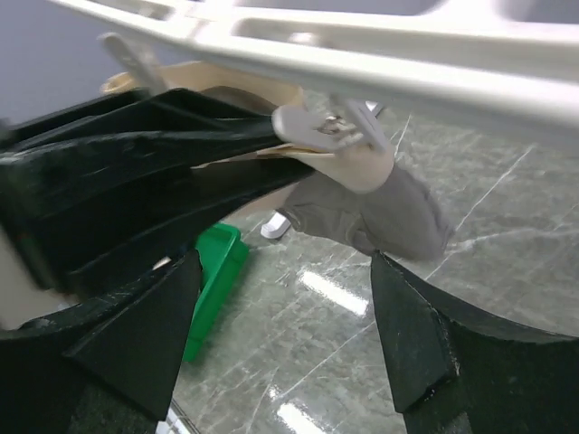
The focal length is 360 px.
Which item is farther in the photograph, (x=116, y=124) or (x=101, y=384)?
(x=116, y=124)

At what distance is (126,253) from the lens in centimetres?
14.7

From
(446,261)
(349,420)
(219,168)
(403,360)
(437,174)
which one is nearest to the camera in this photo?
(403,360)

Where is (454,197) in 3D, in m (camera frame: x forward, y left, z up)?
(0.532, -0.238, 0.027)

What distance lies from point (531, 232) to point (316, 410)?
36.7 centimetres

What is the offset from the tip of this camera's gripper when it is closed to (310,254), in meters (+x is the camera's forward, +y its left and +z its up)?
(0.450, -0.030, -0.047)

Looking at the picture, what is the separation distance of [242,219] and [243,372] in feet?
0.953

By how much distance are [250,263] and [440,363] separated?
1.930 ft

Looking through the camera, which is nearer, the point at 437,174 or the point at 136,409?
the point at 136,409

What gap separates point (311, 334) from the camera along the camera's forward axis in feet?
1.730

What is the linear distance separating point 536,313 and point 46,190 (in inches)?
19.10

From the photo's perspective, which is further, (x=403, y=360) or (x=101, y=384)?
(x=403, y=360)

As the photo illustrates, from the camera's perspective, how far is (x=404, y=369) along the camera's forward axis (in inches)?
4.01

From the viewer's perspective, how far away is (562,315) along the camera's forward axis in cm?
40.0

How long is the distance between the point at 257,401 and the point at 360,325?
188 mm

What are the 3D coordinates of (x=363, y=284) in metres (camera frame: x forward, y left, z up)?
(0.529, -0.100, -0.103)

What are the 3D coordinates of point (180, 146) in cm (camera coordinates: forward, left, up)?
(14.7, 4.8, 2.9)

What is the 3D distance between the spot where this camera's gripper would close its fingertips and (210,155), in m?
0.055

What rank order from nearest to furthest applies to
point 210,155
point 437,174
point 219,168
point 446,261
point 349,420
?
1. point 210,155
2. point 219,168
3. point 349,420
4. point 446,261
5. point 437,174

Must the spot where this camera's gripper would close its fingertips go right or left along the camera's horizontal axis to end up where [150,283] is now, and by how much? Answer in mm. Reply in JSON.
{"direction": "left", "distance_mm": 38}

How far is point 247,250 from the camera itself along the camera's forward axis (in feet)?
2.149

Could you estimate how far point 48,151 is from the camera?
4.63 inches

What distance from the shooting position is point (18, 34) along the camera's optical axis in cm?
65.5

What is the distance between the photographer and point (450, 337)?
0.236 ft

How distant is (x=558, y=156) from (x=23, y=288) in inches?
23.72

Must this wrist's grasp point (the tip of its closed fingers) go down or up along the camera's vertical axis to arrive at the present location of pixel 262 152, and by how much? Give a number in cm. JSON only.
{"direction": "up", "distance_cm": 5.1}

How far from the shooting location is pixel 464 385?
0.216ft
